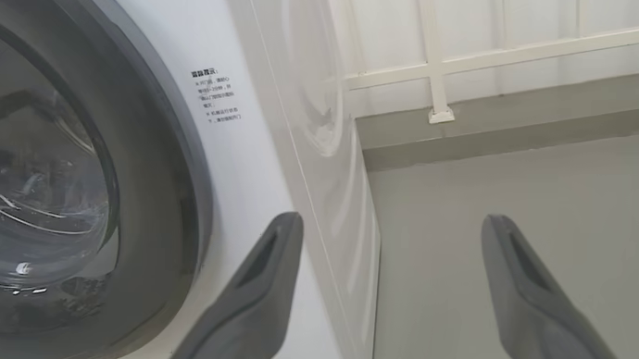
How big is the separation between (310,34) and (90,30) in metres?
0.306

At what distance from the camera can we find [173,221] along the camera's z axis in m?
0.440

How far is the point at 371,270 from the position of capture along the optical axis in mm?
847

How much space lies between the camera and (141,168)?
0.421 meters

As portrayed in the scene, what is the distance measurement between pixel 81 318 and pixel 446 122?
1.115m

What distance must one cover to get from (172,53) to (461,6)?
1.182 meters

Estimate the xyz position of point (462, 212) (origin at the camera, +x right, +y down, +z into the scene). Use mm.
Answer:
(339, 78, 1056)

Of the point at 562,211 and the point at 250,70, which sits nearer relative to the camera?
the point at 250,70

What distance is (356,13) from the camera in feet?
4.659

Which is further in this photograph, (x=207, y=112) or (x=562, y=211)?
(x=562, y=211)

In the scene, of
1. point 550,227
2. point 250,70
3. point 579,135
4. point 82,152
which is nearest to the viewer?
point 250,70

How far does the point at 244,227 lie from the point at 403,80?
112.6 centimetres

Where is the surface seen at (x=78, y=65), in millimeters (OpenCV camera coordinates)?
(-195, -93, 395)

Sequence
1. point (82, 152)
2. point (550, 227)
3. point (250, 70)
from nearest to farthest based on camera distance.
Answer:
point (250, 70)
point (82, 152)
point (550, 227)

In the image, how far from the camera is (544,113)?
126.4 centimetres

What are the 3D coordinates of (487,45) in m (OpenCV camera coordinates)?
(0.521, -0.421, 1.379)

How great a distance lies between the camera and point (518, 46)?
4.352ft

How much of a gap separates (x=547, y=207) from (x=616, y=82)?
0.650 meters

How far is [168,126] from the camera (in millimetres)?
402

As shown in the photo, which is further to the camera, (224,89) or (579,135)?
(579,135)

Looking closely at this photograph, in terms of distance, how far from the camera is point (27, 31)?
40.1 cm

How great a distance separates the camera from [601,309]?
26.79 inches

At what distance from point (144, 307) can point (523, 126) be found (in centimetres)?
109.2
